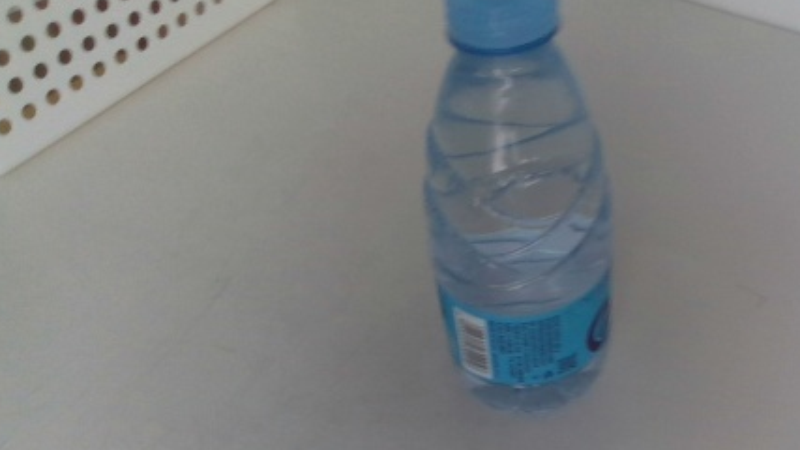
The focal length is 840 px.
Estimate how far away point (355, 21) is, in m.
0.587
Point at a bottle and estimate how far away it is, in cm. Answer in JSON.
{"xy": [516, 188], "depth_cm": 26.0}
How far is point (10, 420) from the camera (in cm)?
34.9
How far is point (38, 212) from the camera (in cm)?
45.0
